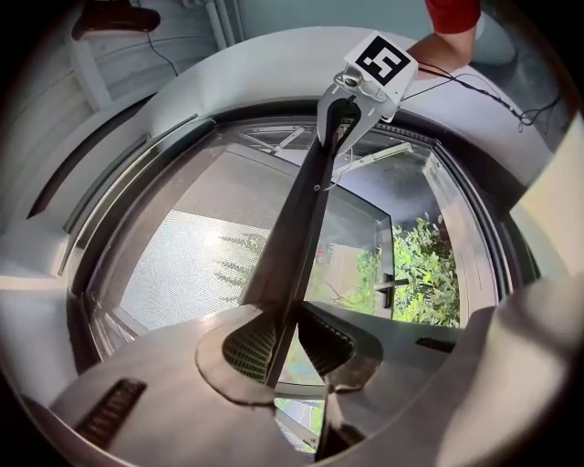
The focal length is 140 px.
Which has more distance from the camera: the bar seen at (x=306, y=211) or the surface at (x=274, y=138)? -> The surface at (x=274, y=138)
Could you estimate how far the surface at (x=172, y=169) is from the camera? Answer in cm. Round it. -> Around 31 cm
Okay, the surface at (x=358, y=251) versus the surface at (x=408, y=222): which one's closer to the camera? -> The surface at (x=358, y=251)
